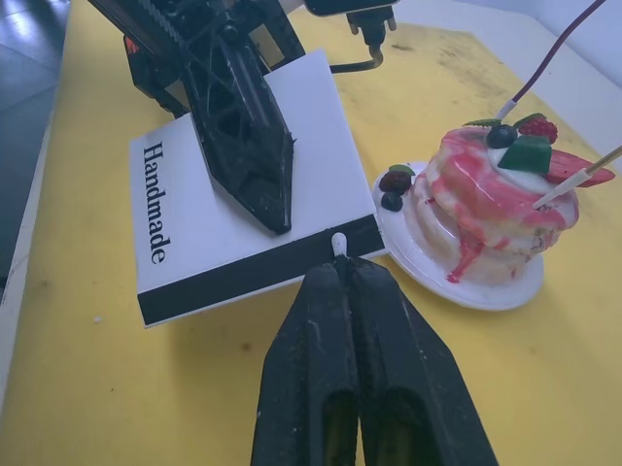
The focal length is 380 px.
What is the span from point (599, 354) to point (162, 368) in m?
0.249

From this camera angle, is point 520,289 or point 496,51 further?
point 496,51

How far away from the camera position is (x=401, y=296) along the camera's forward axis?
76mm

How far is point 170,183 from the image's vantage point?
139mm

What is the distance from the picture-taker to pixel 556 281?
26.0 cm

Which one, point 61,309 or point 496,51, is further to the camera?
point 496,51

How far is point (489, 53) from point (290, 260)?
0.528 m

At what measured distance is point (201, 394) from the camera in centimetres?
15.9

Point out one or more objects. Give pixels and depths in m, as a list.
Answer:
- match (338, 243): 0.109 m

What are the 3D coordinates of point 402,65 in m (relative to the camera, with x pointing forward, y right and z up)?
(0.418, 0.101, 0.183)

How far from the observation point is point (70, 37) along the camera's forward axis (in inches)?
11.90

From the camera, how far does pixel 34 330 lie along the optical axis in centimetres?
15.9

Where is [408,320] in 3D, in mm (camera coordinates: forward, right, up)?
(70, 18, -17)

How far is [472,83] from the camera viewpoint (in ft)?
1.418

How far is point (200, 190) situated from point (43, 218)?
11.7 cm

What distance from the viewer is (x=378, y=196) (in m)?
0.248

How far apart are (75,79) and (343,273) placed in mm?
277

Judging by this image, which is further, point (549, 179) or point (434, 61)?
point (434, 61)
